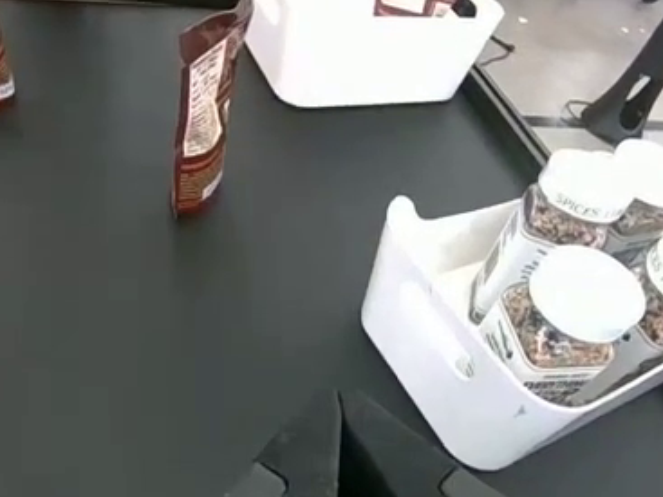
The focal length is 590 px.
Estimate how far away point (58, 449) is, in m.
0.27
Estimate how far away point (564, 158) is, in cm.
30.2
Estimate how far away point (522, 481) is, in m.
0.31
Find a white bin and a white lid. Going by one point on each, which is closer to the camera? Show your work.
White bin: at (344, 56), depth ≈ 46.1 cm
White lid: at (589, 299), depth ≈ 24.3 cm
Compare the depths: 24.3 < 46.1
Answer: white lid
